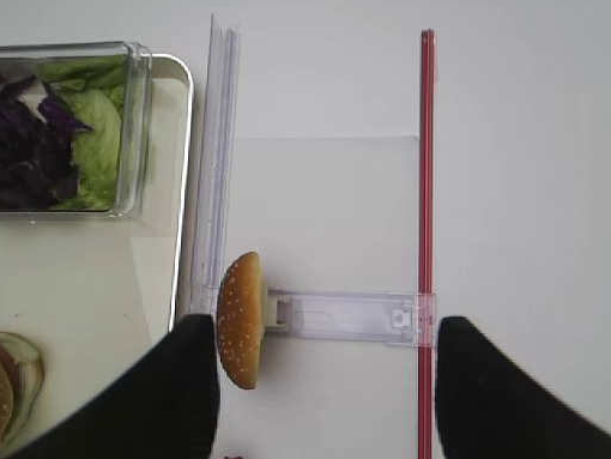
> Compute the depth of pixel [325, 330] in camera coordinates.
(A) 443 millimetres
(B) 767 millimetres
A
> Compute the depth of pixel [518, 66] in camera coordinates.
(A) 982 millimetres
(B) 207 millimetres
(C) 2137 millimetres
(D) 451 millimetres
D
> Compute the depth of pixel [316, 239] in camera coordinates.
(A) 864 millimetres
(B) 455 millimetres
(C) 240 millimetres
B
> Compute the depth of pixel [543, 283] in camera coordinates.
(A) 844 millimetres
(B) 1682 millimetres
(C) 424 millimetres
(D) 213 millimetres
C
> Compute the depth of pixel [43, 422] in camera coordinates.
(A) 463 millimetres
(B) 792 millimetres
A
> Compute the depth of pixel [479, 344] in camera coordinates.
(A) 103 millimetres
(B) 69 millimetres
A
